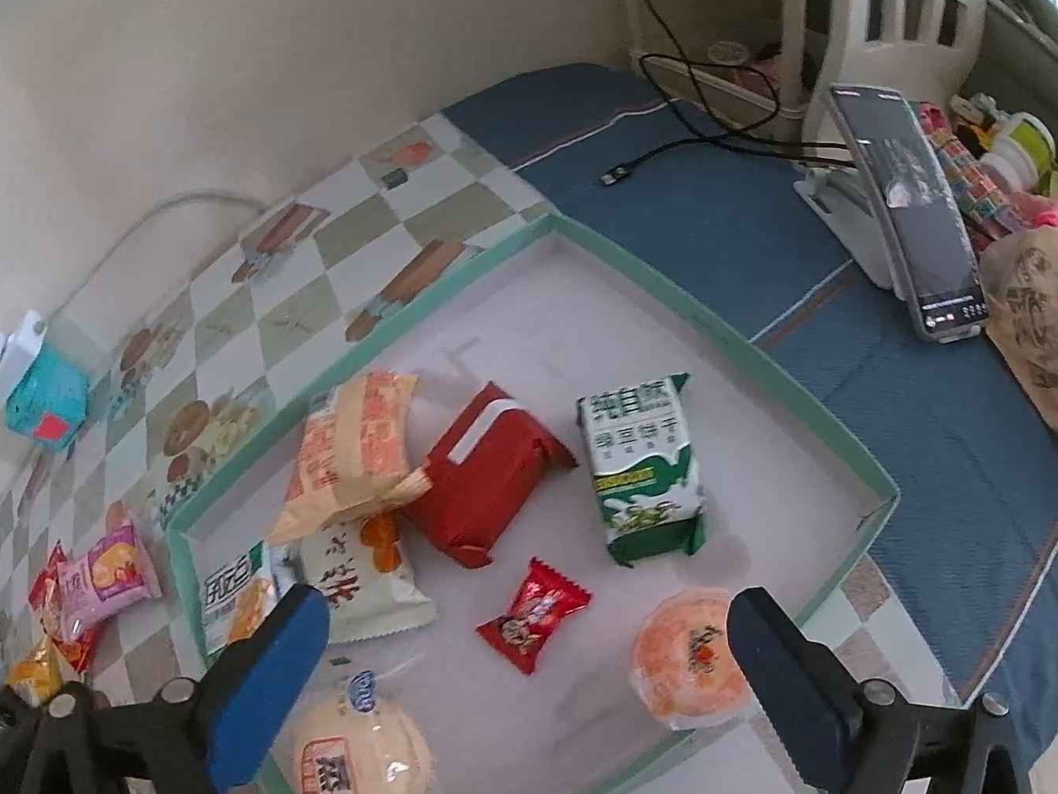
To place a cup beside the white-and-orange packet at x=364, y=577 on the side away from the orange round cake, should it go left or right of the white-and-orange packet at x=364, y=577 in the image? left
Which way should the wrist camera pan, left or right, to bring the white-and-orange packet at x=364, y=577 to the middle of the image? left
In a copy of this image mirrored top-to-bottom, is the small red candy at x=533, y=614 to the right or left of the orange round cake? left
